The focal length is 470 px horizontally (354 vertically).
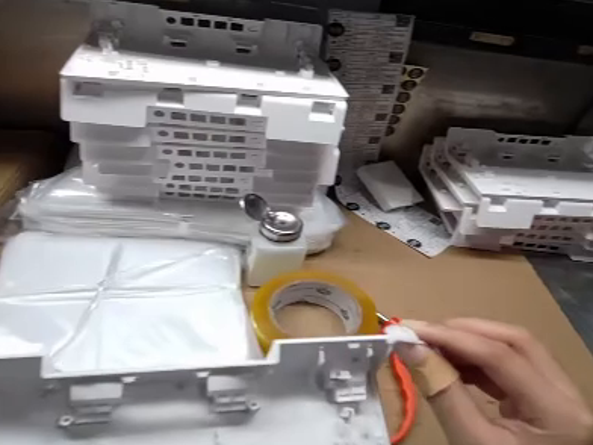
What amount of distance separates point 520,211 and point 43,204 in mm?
520

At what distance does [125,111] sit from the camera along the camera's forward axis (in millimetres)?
372

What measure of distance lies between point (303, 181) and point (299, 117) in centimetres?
10.6

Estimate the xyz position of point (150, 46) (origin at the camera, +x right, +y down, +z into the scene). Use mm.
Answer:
(-138, -221, 425)

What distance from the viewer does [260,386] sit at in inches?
10.56

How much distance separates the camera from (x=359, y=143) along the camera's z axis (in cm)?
63.6

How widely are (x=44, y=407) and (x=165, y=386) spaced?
0.056 meters

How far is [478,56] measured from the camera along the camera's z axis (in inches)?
22.46

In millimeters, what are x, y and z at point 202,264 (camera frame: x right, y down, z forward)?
(-96, 54, 496)

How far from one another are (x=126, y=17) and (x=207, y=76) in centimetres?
13.9

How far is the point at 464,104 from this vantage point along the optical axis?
2.034ft

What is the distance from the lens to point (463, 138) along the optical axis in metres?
0.614

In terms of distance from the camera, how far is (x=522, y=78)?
589 mm

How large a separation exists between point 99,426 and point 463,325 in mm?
191

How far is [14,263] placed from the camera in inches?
18.52

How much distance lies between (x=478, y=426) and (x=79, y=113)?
1.225ft

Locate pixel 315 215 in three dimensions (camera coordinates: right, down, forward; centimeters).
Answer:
(2.1, -1.3, 54.0)

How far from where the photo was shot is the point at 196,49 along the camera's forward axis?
17.19 inches
